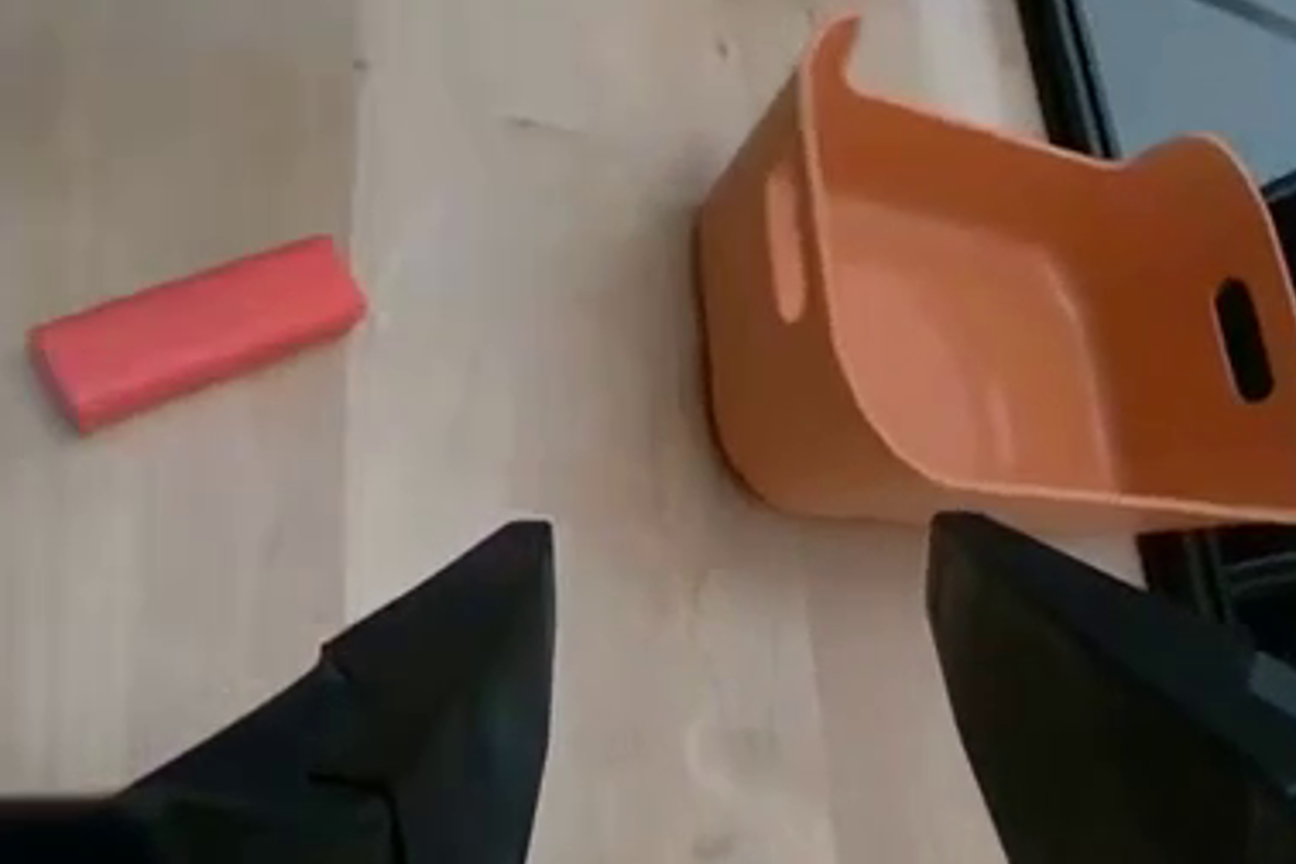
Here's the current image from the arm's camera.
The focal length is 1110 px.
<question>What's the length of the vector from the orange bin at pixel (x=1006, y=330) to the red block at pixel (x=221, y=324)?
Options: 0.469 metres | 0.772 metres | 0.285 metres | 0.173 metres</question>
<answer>0.285 metres</answer>
